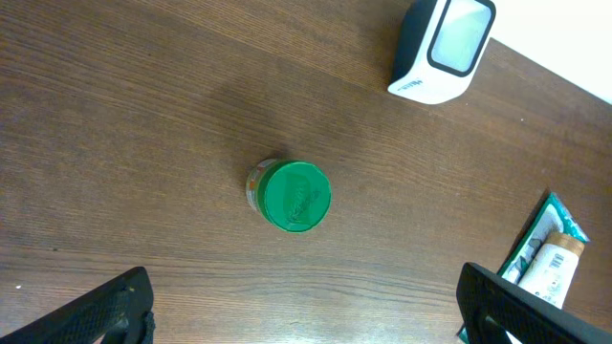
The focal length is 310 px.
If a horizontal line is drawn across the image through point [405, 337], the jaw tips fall above it.
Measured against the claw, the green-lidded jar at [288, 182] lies left.
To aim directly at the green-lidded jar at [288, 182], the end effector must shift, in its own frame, down.
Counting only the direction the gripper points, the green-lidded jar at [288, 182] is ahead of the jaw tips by 17.3 cm.
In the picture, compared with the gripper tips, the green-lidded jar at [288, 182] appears higher.
